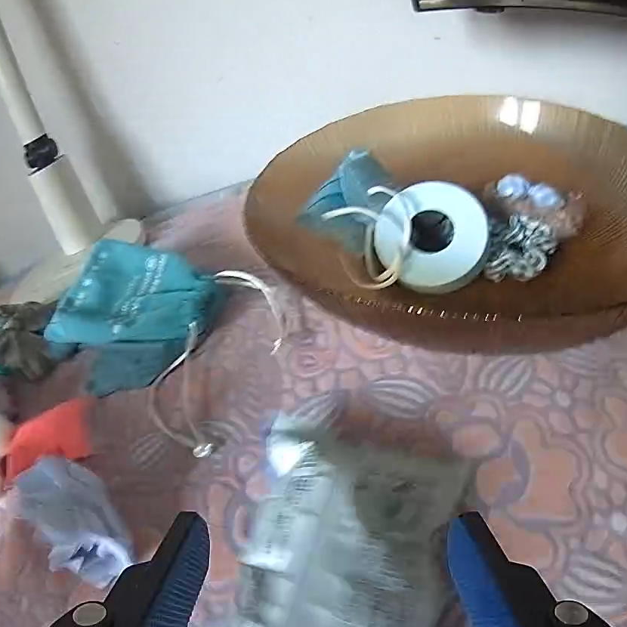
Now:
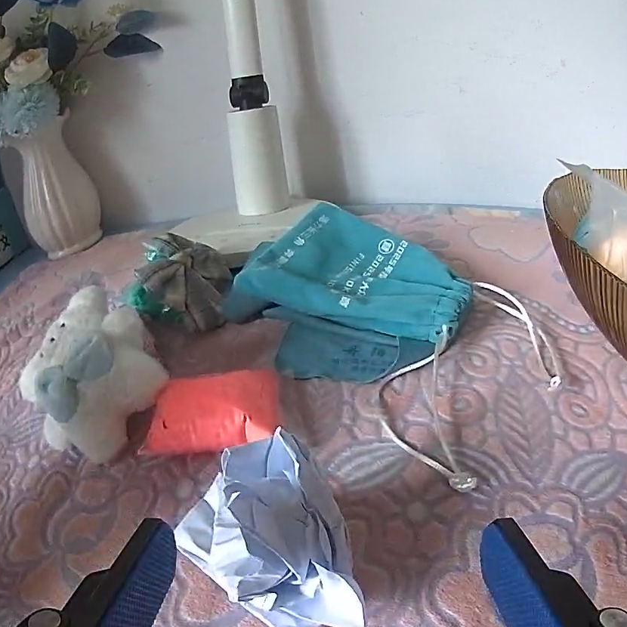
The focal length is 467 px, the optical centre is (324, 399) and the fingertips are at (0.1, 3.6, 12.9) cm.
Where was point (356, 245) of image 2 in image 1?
[130, 270]
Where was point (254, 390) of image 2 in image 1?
[67, 419]
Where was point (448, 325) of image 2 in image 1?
[194, 322]
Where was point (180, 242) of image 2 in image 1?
[9, 311]
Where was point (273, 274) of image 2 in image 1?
[71, 318]
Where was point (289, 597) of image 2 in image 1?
[90, 560]
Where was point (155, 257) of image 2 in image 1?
out of view
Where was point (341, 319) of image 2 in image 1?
[124, 339]
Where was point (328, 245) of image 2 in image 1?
[109, 277]
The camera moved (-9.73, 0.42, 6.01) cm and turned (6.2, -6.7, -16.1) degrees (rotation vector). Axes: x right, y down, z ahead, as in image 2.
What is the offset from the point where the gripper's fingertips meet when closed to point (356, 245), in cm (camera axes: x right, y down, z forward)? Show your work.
Match in image 1: (130, 270)
Lens distortion: too large to triangulate
Estimated depth ≈ 27.7 cm
Right of the camera ≈ 2.0 cm
Down from the camera ≈ -9.5 cm
Offset = (right, down, depth) − fingertips = (2.0, -9.5, 27.7) − (0.1, 3.6, 12.9) = (1.9, -13.1, 14.8) cm
Between the fingers? no
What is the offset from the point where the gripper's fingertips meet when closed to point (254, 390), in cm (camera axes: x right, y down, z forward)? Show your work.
Match in image 1: (67, 419)
Lens distortion: too large to triangulate
Estimated depth ≈ 20.8 cm
Right of the camera = (x − centre x) × depth ÷ focal length = (254 − 324) × 20.8 ÷ 467 = -3.1 cm
Down from the camera = (y − centre y) × depth ÷ focal length = (390 − 399) × 20.8 ÷ 467 = -0.4 cm
Offset = (right, down, depth) − fingertips = (-3.1, -0.4, 20.8) − (0.1, 3.6, 12.9) = (-3.2, -4.0, 7.9) cm
Between the fingers? no
